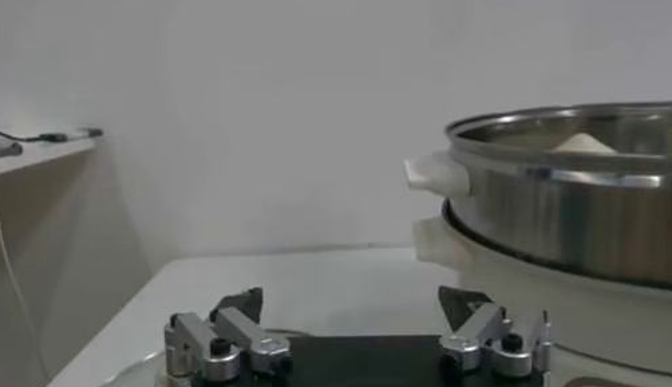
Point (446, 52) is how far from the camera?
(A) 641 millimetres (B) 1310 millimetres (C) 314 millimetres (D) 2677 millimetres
A
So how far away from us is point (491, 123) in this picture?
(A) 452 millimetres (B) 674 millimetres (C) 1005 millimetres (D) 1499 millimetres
A
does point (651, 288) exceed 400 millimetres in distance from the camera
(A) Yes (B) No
B
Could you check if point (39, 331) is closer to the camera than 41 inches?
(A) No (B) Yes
B
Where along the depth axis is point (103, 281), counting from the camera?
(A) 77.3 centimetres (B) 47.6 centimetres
A
